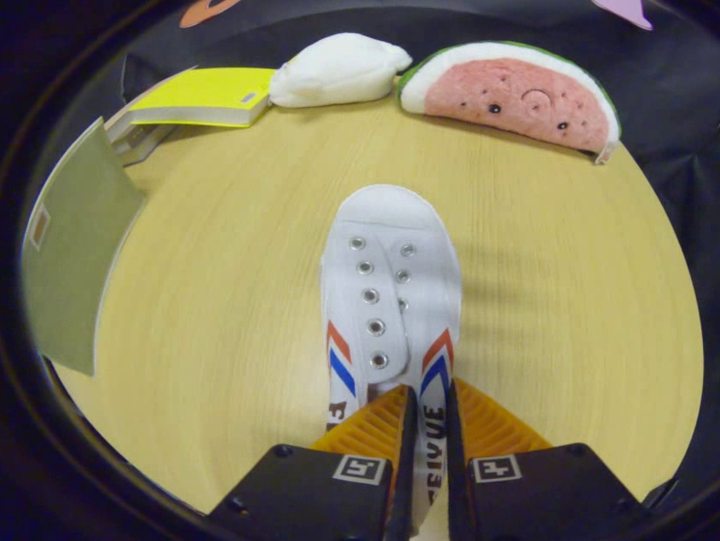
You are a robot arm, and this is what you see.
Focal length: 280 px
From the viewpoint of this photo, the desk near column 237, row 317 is 18.7 centimeters away.
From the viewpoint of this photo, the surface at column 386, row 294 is 14.5 centimeters away.
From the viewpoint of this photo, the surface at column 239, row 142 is 30.2 centimeters away.
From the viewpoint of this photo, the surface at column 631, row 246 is 18.6 centimeters away.
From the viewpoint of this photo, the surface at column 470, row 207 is 21.9 centimeters away.
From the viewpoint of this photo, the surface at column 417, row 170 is 24.5 centimeters away.
